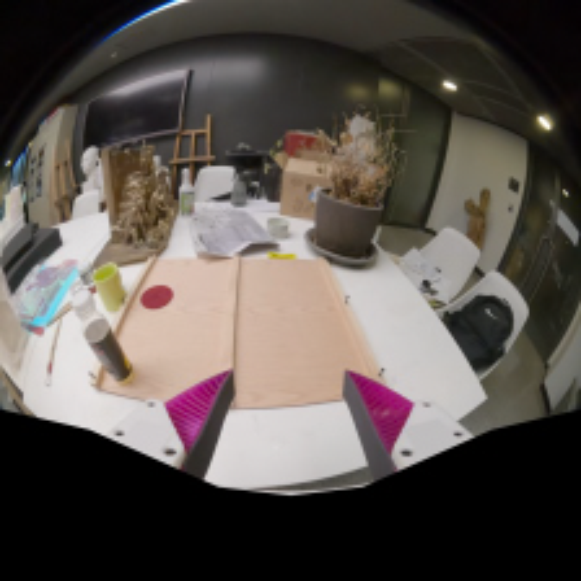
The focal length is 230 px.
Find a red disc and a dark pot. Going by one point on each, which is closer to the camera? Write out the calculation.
Red disc: pixel (156, 296), depth: about 49.3 cm
Dark pot: pixel (346, 229), depth: about 66.7 cm
Comparison: 49.3 < 66.7
Closer to the camera: red disc
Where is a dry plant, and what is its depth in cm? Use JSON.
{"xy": [359, 162], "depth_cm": 64.8}
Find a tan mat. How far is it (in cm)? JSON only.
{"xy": [260, 325], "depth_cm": 47.7}
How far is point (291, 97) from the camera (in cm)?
185.0
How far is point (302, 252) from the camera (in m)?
0.765
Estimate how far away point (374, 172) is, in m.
0.642
